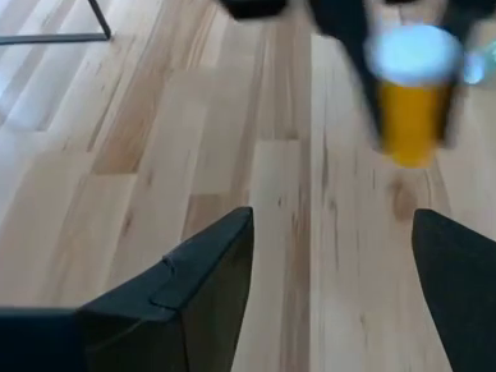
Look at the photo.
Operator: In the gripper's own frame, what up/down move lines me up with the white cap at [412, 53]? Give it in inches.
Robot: 1.6 in up
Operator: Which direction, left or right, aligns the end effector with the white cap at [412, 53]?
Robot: Right
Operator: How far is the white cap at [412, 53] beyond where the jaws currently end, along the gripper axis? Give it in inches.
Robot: 1.9 in
